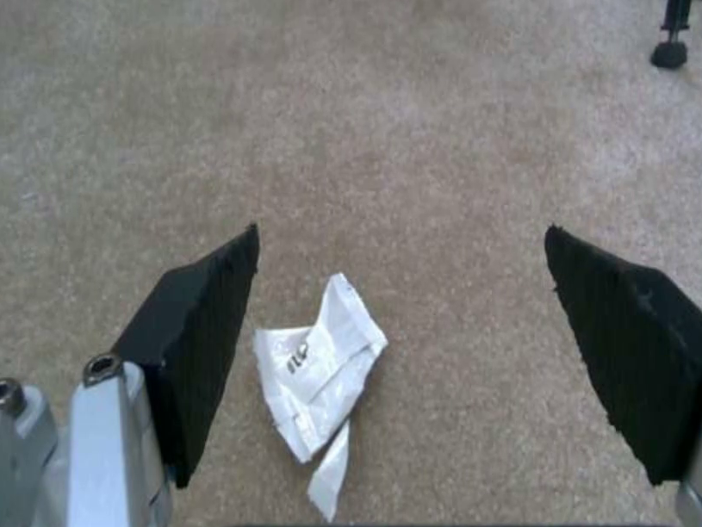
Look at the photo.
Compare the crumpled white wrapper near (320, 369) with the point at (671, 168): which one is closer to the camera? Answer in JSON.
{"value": "crumpled white wrapper near (320, 369)"}
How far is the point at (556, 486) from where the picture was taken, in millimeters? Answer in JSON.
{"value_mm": 232}
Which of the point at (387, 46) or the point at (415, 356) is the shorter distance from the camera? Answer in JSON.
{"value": "point at (415, 356)"}
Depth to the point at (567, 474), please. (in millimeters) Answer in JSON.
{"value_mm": 235}
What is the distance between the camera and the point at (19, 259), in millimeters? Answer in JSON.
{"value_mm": 309}
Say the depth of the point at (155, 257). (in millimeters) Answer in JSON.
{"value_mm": 312}
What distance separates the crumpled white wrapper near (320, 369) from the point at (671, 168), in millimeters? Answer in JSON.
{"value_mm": 352}
